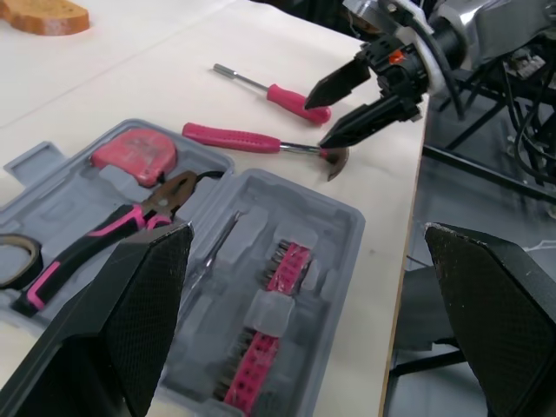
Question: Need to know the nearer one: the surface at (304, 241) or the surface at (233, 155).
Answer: the surface at (304, 241)

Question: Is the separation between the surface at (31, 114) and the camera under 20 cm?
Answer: nope

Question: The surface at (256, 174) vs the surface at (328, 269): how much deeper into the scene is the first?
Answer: 4.4 cm

